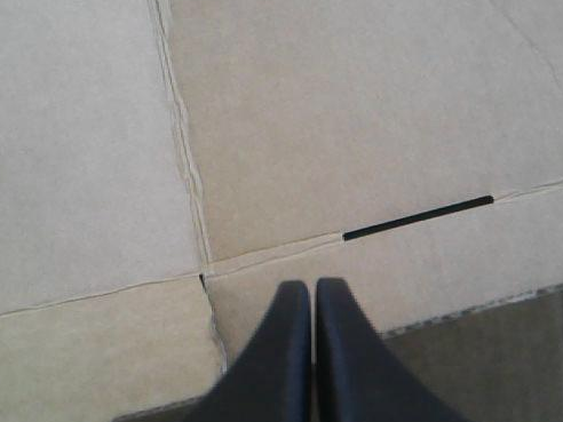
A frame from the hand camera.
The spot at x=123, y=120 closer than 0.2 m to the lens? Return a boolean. false
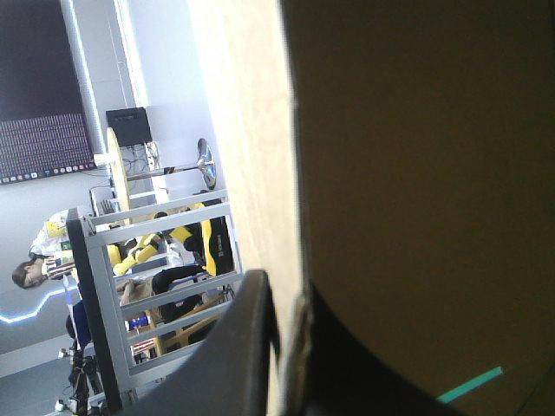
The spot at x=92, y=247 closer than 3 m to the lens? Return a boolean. true
